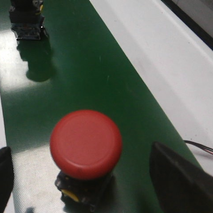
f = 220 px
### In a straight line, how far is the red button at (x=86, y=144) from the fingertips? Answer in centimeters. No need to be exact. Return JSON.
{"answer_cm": 1}

